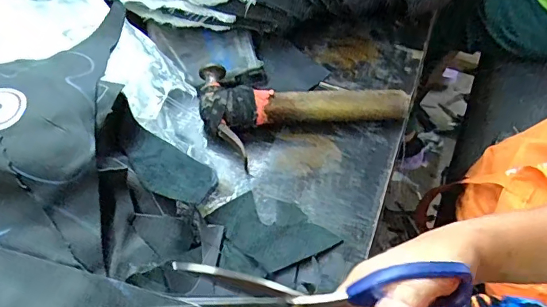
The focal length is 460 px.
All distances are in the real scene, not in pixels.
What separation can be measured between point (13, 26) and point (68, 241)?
0.242 metres

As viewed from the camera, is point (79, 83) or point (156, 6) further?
point (156, 6)

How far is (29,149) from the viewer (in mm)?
349

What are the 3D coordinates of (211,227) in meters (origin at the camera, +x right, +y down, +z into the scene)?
(-0.057, 0.067, 0.413)

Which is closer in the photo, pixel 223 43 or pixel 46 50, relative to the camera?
pixel 46 50

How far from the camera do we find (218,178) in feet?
1.462

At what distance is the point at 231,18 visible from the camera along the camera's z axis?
535mm

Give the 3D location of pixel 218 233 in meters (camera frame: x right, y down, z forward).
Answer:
(-0.050, 0.073, 0.410)

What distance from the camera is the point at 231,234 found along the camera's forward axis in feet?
1.353

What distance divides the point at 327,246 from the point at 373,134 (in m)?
0.144

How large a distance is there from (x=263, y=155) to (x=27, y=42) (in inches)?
10.39

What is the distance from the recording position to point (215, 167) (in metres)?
0.453

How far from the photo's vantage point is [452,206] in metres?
0.656

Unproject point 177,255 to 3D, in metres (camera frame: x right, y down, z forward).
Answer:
(-0.081, 0.086, 0.381)

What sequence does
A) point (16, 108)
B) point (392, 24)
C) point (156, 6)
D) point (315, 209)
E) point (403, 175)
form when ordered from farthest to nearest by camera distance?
point (403, 175) → point (392, 24) → point (156, 6) → point (315, 209) → point (16, 108)

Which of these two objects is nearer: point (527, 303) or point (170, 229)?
point (170, 229)

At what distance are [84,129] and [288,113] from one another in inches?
8.11

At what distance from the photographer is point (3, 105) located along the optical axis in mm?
356

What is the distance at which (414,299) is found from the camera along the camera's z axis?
0.269 meters

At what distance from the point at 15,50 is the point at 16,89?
113 mm

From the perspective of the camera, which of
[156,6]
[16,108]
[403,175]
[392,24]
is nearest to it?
[16,108]

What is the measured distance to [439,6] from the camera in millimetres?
578

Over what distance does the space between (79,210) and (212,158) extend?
13.7 centimetres
